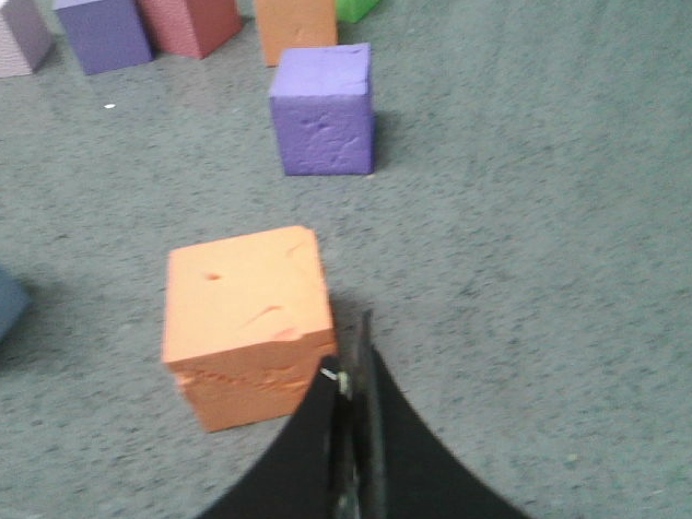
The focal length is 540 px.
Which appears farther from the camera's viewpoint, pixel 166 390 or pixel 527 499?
pixel 166 390

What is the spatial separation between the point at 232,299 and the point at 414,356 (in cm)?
9.6

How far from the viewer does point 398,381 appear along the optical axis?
0.830 feet

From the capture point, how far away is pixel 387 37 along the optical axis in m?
0.478

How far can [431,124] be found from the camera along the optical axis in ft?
1.268

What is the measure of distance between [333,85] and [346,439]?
261 mm

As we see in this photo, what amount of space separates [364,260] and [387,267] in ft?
0.046

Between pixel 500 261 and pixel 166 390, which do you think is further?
pixel 500 261

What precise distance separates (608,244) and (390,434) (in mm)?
259

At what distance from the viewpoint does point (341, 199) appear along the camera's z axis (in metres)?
0.341

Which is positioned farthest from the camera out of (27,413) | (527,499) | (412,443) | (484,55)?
(484,55)

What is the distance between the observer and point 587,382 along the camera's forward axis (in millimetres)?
246

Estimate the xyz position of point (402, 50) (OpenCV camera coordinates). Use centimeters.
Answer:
(4.9, -17.9, 46.0)

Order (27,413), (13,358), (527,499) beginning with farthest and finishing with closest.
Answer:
(13,358) > (27,413) > (527,499)

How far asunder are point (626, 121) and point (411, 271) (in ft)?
0.650

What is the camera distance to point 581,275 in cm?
28.6

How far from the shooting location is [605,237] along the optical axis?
0.302 metres

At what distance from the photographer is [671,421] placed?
9.10 inches

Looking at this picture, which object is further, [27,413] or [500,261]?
[500,261]

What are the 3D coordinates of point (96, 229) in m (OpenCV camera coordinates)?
(-0.157, -0.019, 0.340)

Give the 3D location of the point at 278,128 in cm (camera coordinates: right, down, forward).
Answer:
(-4.2, -8.1, 33.1)

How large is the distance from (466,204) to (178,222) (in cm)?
17.9

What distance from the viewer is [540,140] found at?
364 millimetres
